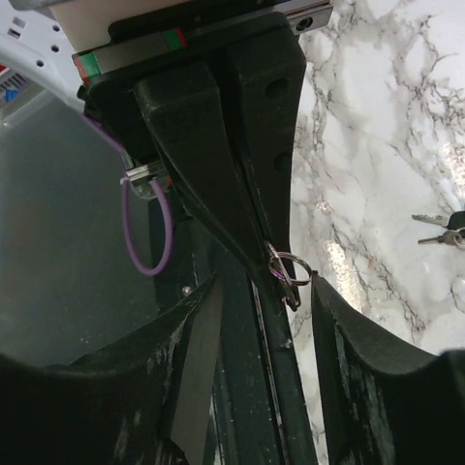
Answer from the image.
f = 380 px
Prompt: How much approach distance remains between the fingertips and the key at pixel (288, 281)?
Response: 0.013 m

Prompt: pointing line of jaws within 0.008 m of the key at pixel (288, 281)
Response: no

